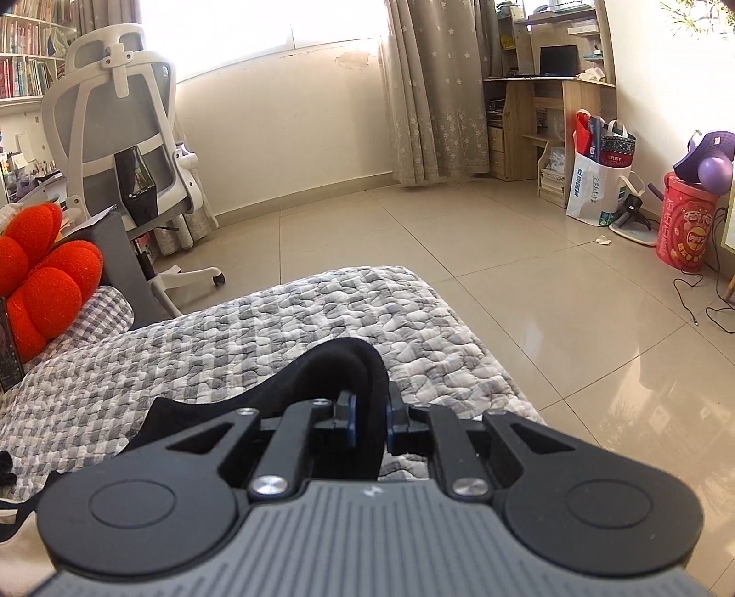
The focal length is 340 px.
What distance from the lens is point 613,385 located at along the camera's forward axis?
0.659 metres

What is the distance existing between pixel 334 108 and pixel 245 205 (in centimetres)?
87.8

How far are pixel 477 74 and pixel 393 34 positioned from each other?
611mm

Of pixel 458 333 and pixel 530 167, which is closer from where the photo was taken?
pixel 458 333

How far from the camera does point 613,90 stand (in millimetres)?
1155

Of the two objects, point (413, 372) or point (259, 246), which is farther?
point (259, 246)

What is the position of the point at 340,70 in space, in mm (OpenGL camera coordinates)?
(-193, 1515, -1829)

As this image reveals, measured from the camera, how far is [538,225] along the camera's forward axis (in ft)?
4.746

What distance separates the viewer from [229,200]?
208.8 centimetres

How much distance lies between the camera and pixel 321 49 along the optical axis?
1.728 meters

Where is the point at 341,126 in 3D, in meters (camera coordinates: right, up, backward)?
(-0.187, 1.173, -2.025)

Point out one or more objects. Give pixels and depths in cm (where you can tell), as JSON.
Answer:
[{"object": "black garment", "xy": [317, 372]}, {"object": "quilted bed", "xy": [229, 330], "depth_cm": 36.3}]

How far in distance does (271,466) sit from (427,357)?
0.234 m

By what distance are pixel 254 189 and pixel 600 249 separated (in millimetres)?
2040

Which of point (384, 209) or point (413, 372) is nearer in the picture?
point (413, 372)

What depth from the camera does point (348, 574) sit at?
36 millimetres

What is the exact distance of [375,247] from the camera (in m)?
1.468

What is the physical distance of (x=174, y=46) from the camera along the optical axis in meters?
1.448
